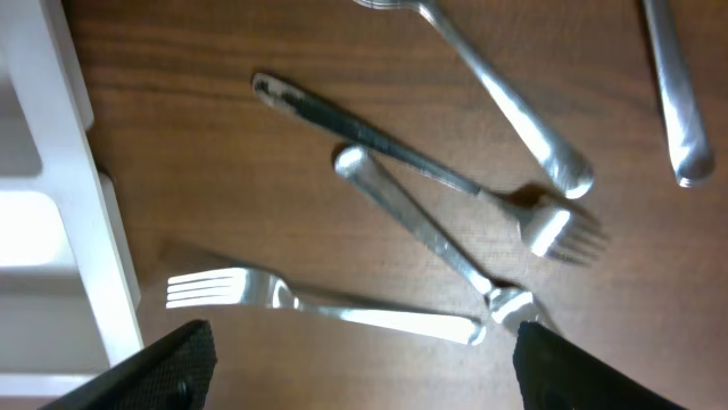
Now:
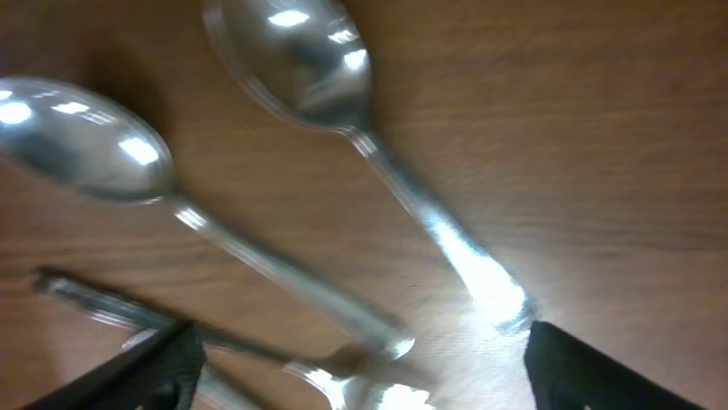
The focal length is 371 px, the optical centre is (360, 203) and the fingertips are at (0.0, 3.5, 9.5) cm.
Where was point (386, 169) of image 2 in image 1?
out of view
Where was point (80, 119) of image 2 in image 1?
out of view
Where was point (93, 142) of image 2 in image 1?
out of view
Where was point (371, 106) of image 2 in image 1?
out of view
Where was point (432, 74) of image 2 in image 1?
out of view
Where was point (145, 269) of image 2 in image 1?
[367, 82]
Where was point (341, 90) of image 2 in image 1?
out of view
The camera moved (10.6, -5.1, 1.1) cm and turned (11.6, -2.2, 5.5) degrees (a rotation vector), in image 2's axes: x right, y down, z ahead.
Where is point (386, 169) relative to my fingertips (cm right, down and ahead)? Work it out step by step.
In image 1: out of view, so can't triangulate
Depth ≈ 15.8 cm
Right of the camera = (x − centre x) × depth ÷ focal length = (386 − 360) × 15.8 ÷ 371 = 1.1 cm
Down from the camera = (y − centre y) × depth ÷ focal length = (169 − 203) × 15.8 ÷ 371 = -1.4 cm
Offset = (right, down, depth) − fingertips = (1.1, -1.4, 15.8) − (0.0, 3.5, 9.5) = (1.1, -4.9, 6.3) cm
Is that point where the fingertips would close? no
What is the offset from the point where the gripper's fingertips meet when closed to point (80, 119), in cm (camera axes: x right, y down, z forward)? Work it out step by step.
In image 1: out of view, so can't triangulate
Depth ≈ 14.2 cm
Right of the camera ≈ -10.9 cm
Down from the camera ≈ -3.3 cm
Offset = (right, down, depth) − fingertips = (-10.9, -3.3, 14.2) − (0.0, 3.5, 9.5) = (-10.9, -6.8, 4.7) cm
Is that point where the fingertips would close? no
